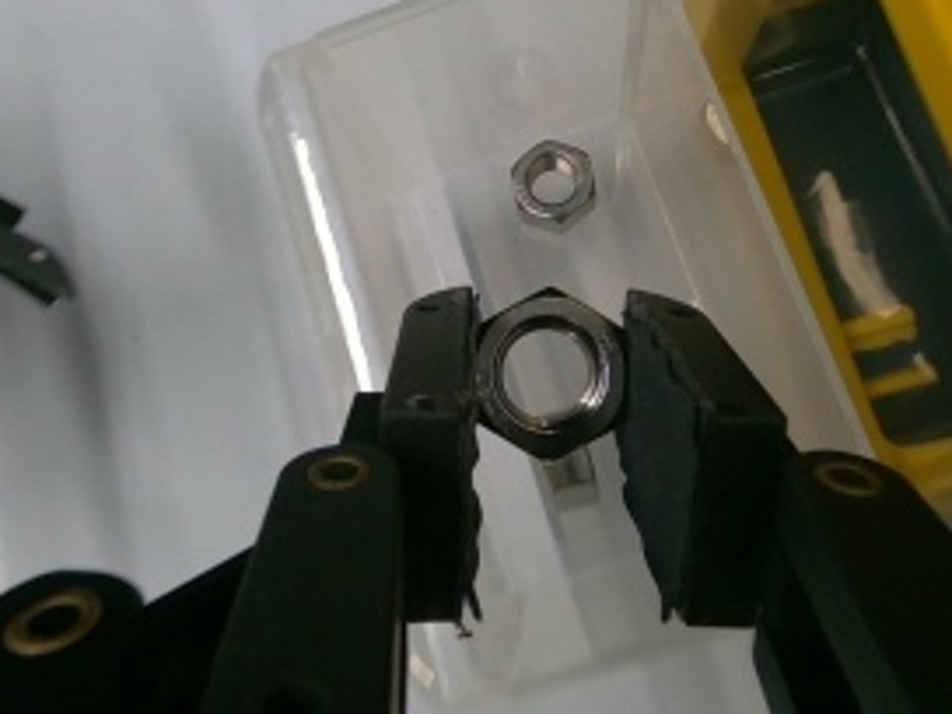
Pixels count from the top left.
The physical width of the nut at (551, 155) comes out to 21 mm.
